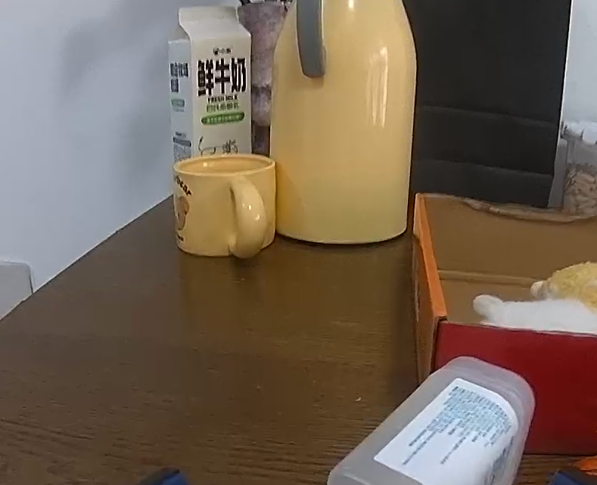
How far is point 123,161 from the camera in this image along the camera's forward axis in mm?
845

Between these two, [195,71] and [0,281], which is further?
[0,281]

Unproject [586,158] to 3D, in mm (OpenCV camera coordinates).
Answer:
(321, -105, 581)

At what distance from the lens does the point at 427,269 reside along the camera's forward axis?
286 mm

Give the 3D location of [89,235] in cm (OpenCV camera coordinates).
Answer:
(-34.7, -2.0, 89.8)

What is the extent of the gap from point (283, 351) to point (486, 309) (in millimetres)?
129

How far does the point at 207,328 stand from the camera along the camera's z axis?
0.381m

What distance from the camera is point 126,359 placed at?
1.132 ft

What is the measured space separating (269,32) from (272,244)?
245 millimetres

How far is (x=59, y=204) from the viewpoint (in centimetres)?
89.3

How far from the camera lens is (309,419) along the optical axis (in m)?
0.284

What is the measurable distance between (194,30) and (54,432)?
450 mm

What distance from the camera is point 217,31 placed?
0.591 m

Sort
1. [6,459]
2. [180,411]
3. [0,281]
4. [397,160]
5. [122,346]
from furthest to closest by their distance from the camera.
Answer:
[0,281] > [397,160] > [122,346] > [180,411] > [6,459]

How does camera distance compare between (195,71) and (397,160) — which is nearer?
(397,160)

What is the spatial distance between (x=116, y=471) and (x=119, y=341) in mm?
133

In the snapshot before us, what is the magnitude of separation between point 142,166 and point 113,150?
5.7 cm

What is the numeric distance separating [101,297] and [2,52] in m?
0.647

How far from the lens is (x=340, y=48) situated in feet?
1.580

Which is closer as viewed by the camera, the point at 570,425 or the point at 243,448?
the point at 570,425

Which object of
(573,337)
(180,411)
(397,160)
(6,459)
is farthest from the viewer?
(397,160)

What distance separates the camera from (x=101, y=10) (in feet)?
2.551

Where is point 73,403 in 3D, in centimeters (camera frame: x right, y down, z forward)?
(-13.2, 8.7, 29.8)
